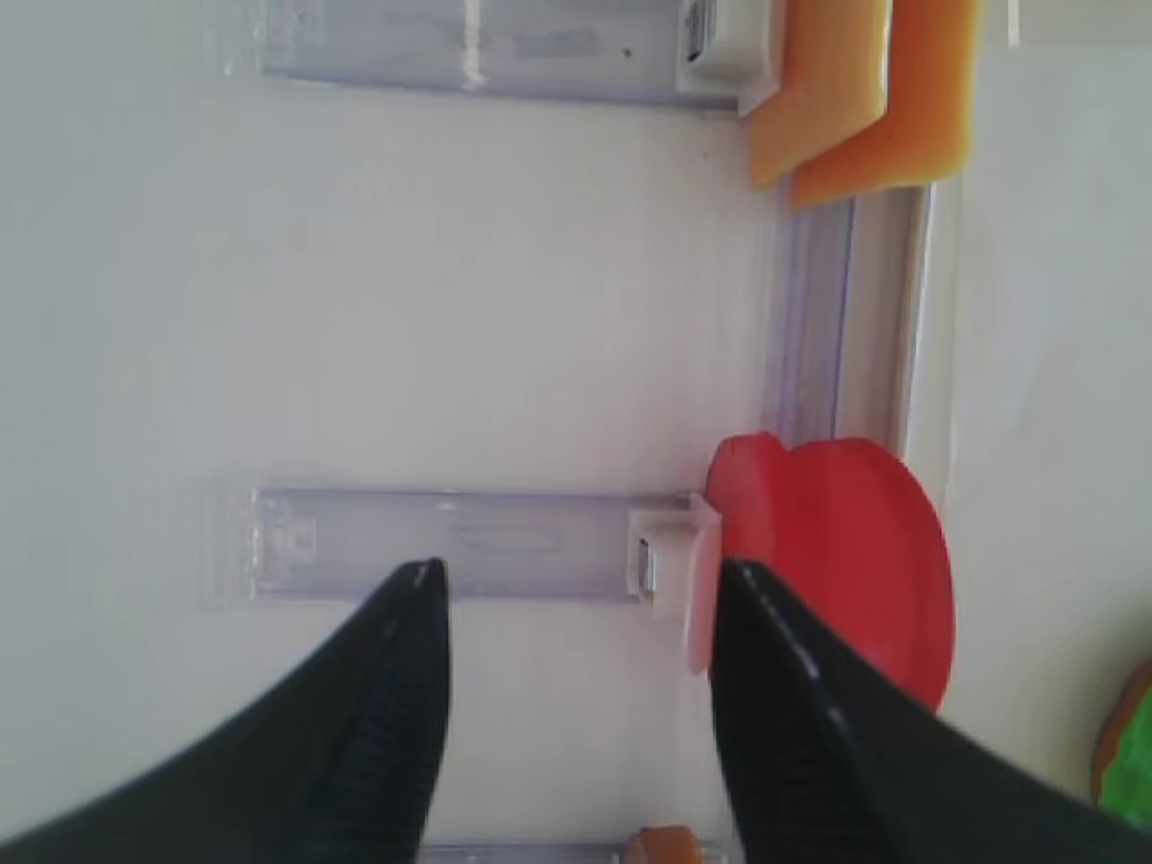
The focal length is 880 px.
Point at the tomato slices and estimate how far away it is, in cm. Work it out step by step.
Location: (846, 560)
Edges: (723, 442), (951, 612)
Size in pixels = √((951 - 723)² + (612 - 442)²) = 284 px
Real size ≈ 6.9 cm
Distance from the camera = focal length × real size / size in pixels = 880 × 6.9 / 284 = 21.4 cm
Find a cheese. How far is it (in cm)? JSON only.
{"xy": [864, 92], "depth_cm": 18.1}
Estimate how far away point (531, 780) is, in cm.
28.1
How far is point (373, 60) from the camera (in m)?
0.256
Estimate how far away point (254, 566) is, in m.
0.267
